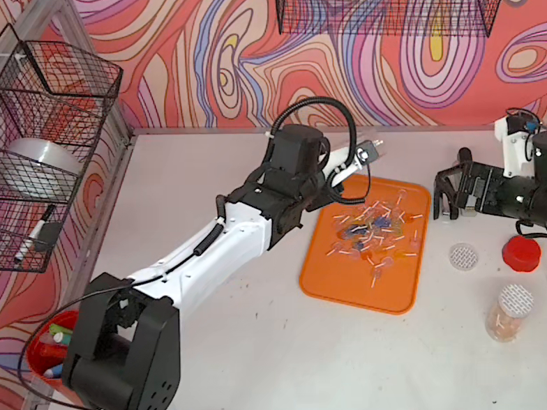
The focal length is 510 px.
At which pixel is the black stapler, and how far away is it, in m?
(441, 209), 1.058 m
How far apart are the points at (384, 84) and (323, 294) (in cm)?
50.6
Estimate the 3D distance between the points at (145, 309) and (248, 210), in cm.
17.3
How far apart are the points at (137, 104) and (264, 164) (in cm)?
64.4
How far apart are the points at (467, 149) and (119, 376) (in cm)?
84.1
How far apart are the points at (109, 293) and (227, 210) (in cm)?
17.6
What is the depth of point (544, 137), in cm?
62.5
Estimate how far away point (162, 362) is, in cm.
46.2
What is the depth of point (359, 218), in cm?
104.8
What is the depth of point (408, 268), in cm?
99.3
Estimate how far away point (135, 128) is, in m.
1.26
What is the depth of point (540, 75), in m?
1.16
